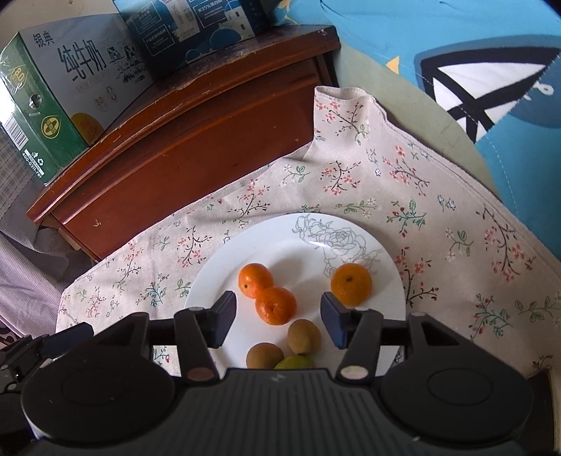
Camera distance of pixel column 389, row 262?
Around 20.7 cm.
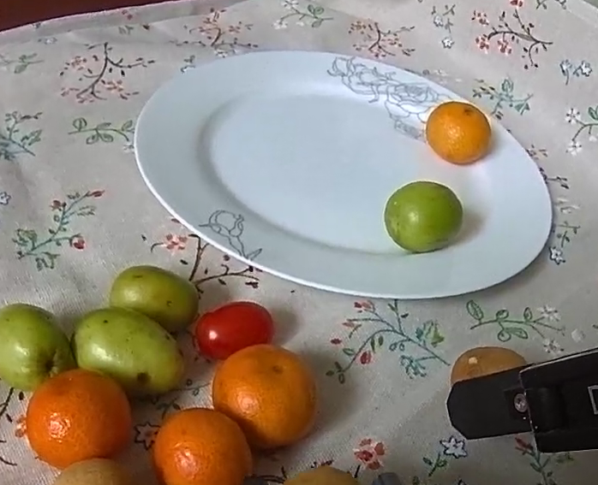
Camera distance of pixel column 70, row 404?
Around 16.7 cm.
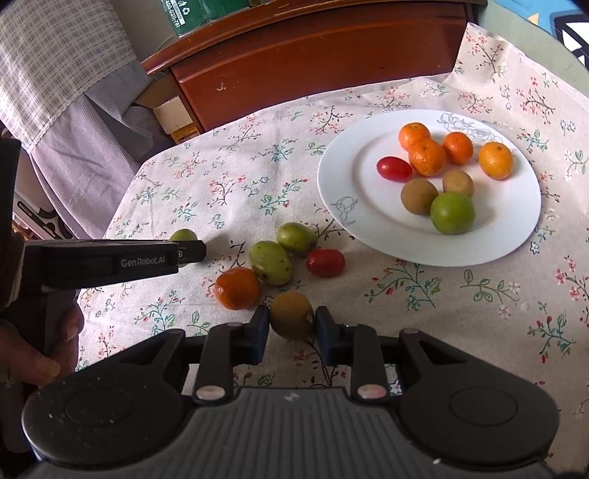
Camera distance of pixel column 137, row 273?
Around 12.0 cm.
